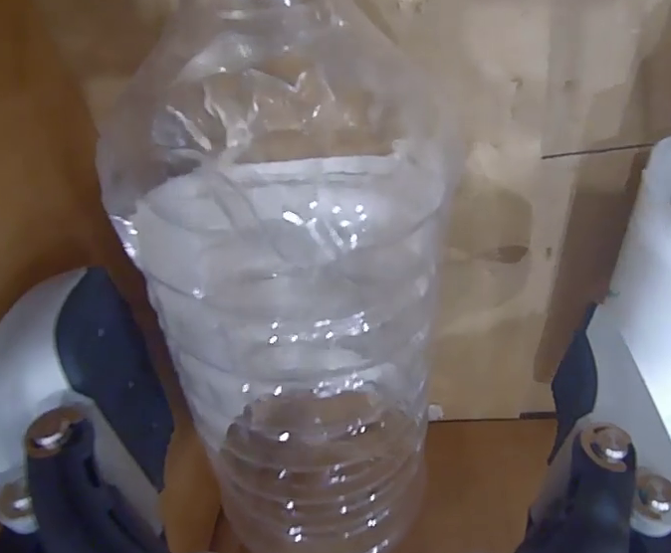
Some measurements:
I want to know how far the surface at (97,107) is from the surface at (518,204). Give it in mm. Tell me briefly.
Around 117 mm.
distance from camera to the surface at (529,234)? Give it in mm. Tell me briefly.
The depth is 139 mm.
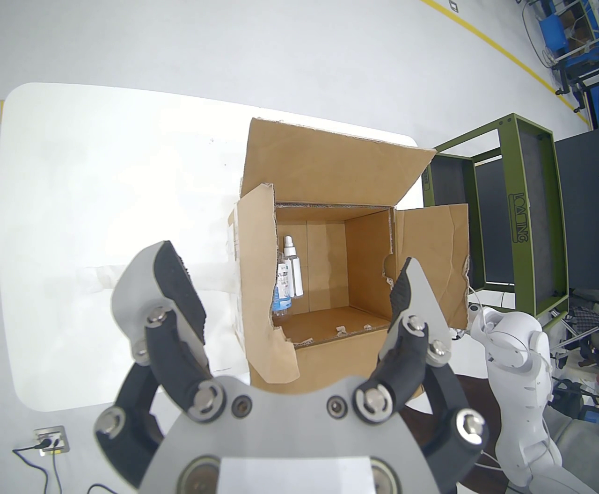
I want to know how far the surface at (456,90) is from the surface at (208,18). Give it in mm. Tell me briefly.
Around 1984 mm.
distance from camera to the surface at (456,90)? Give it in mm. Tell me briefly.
The depth is 1781 mm.
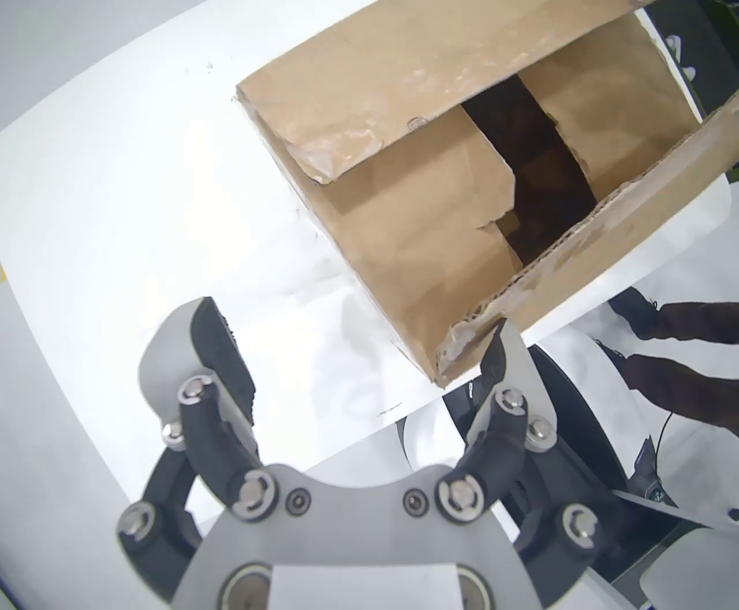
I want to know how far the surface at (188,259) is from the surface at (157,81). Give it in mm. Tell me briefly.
Around 229 mm.
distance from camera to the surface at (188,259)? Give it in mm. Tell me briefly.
The depth is 331 mm.
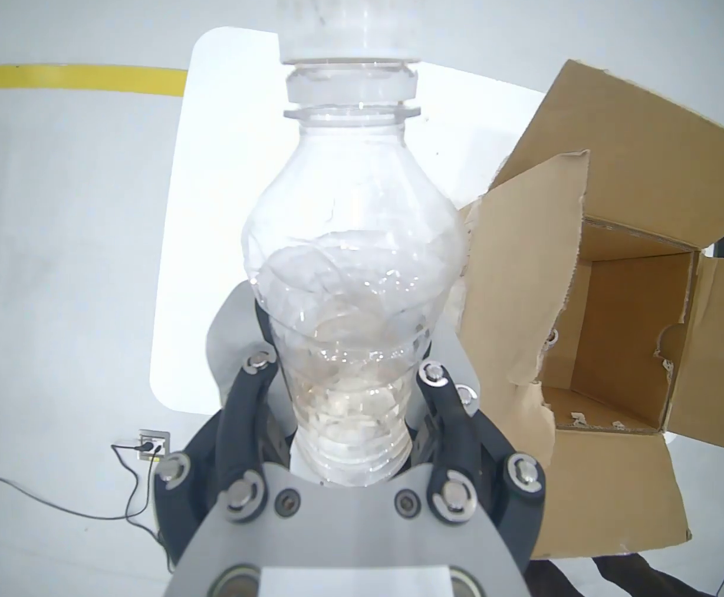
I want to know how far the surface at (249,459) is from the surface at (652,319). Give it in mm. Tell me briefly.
Around 517 mm.
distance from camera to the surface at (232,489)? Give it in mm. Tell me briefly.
The depth is 54 mm.
